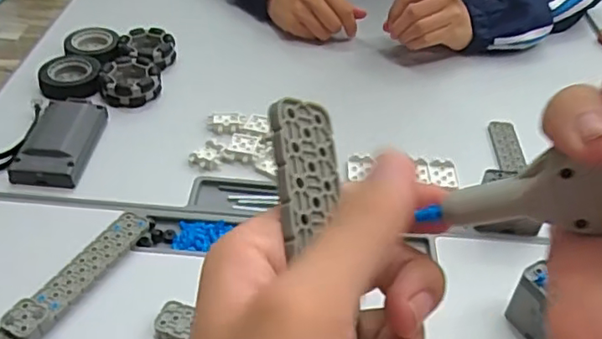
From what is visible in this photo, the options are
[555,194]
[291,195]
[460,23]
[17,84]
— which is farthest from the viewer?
[460,23]

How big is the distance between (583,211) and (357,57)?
1.812 ft

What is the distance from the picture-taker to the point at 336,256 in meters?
0.151

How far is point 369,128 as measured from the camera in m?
0.631

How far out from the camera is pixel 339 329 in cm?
14.3

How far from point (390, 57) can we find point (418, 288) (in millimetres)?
552

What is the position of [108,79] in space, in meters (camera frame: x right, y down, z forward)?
(-0.190, -0.089, 0.583)

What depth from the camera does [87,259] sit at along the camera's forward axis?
43.1 cm

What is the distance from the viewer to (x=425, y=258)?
19.5cm

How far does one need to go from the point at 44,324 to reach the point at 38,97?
0.262 meters

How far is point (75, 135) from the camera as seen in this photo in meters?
0.523

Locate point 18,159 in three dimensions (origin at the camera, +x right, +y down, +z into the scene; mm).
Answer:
(-240, -8, 501)

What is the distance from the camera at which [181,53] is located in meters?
0.663

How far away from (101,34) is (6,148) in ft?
0.644

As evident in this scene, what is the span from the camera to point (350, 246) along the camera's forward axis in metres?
0.155

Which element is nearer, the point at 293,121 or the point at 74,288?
the point at 293,121

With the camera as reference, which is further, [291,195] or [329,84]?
[329,84]

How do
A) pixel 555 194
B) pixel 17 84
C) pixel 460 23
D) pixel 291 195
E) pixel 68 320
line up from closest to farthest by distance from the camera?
1. pixel 555 194
2. pixel 291 195
3. pixel 68 320
4. pixel 17 84
5. pixel 460 23

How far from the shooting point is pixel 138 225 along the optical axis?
0.461m

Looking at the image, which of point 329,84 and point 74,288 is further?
point 329,84

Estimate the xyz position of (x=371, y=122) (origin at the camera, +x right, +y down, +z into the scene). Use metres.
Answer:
(0.076, -0.051, 0.636)

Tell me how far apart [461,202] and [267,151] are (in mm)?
372

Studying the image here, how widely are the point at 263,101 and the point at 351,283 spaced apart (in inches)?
19.48
